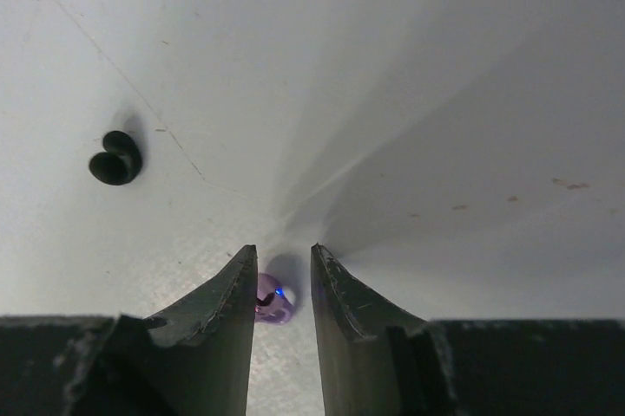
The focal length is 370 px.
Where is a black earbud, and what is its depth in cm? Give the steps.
Location: (115, 165)
Edges: (105, 182), (131, 137)
Apparent span = sqrt((131 - 105)**2 + (182 - 137)**2) = 52 px
True span ~ 2.5 cm
Distance from the camera = focal length * true span / apparent span = 370 * 2.5 / 52 = 17.8 cm
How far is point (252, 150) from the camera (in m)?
0.15
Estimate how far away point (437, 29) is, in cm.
11.0
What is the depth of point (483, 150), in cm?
11.4
